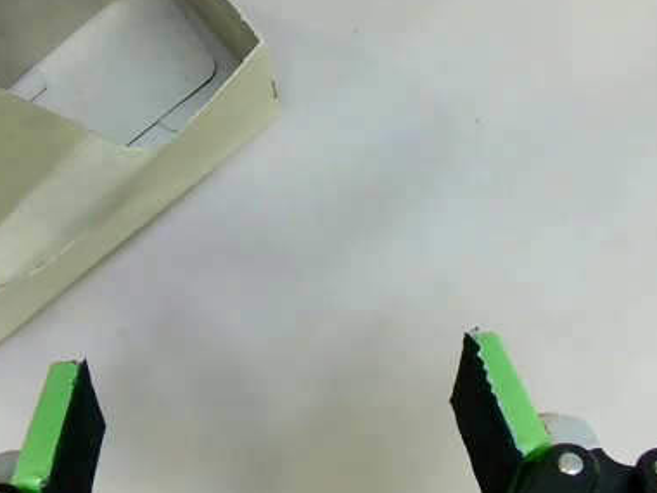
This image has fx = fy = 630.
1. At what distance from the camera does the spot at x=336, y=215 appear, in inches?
The spot at x=336, y=215 sits about 9.5 inches away.
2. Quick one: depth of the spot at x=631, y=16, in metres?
I'd estimate 0.240 metres.
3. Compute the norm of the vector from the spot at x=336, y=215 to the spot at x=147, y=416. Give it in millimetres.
I'd say 110 millimetres.
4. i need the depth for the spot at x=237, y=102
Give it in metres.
That's 0.192 metres.
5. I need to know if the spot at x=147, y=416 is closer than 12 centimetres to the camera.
nope
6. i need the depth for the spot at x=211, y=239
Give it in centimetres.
Depth: 24.0 centimetres.
